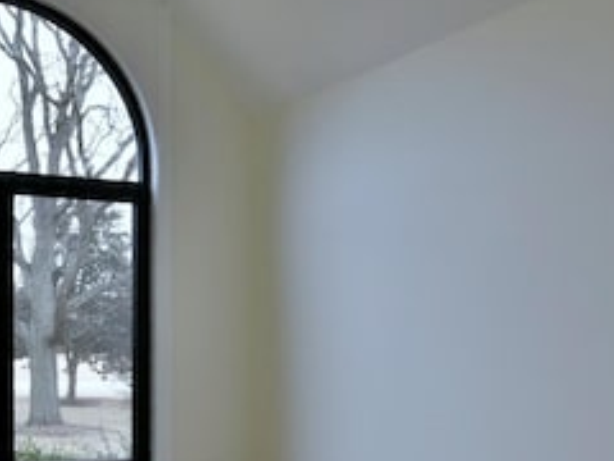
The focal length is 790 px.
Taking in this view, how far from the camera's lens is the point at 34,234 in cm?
445

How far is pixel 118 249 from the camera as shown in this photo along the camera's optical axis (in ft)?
15.6

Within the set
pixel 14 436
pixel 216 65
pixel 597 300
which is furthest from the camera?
pixel 216 65

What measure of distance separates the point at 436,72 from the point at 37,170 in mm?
2194

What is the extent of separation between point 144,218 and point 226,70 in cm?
104

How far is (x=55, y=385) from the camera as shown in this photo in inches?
174

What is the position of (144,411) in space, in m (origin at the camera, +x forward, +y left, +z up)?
(4.67, 0.99, -1.10)

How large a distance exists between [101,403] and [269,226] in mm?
1486

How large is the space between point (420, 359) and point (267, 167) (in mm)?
1688

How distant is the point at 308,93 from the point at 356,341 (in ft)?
4.74

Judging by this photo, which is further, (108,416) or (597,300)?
(108,416)

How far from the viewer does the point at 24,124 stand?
177 inches

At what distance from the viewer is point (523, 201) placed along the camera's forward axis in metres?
3.49

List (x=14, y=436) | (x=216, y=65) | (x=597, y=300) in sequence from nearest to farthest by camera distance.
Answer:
(x=597, y=300), (x=14, y=436), (x=216, y=65)

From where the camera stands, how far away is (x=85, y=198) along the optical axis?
4.63 metres

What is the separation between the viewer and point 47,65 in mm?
4605

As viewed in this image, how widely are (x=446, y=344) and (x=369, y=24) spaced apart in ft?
5.05

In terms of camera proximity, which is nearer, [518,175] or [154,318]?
[518,175]

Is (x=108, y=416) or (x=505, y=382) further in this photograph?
(x=108, y=416)

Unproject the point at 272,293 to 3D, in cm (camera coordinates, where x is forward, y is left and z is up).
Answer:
(486, 23, -38)

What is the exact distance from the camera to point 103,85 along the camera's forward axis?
4.78 meters

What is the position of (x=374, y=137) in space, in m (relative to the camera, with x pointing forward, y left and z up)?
(4.24, -0.30, 0.45)

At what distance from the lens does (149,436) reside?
464cm
